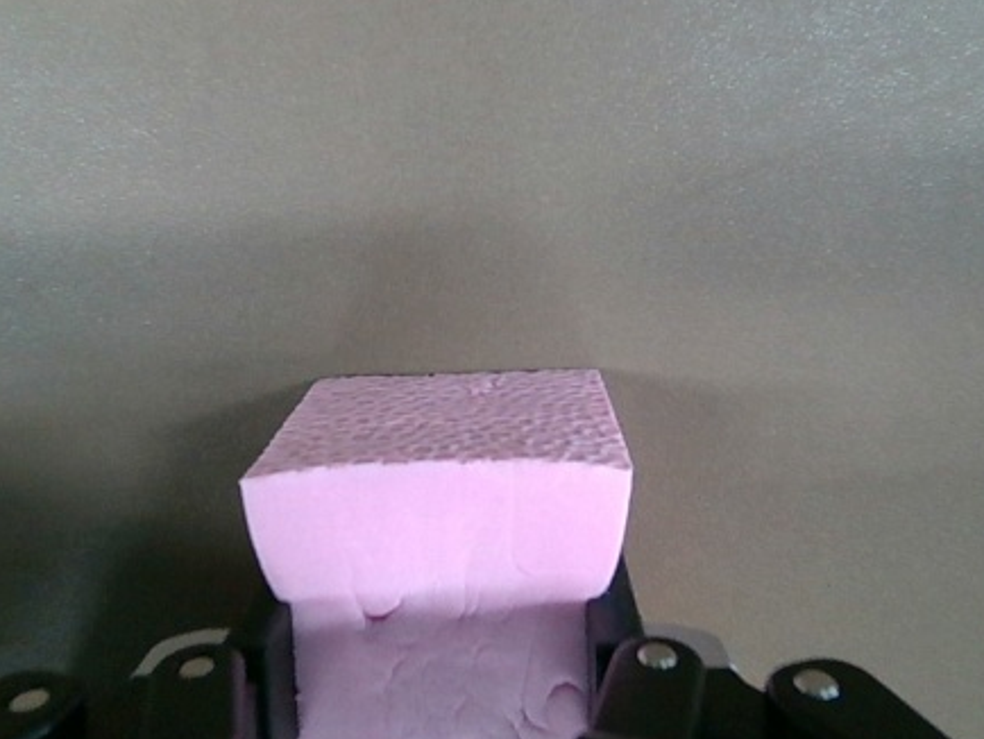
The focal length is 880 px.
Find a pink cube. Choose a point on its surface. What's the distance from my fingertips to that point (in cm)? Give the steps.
Where the fingertips would meet: pixel (448, 581), depth ≈ 16.4 cm
Pink cube: pixel (438, 497), depth ≈ 12.9 cm
Ahead = object depth - fingertip depth = 12.9 - 16.4 = -3.5 cm
Right of the fingertips ≈ 0.1 cm
Down from the fingertips ≈ -2.5 cm
Straight-line distance = √(ahead² + right² + down²) = √((-3.5)² + 0.1² + (-2.5)²) = 4.3 cm
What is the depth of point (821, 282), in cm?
18.7
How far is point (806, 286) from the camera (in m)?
0.19
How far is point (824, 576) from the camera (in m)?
0.19
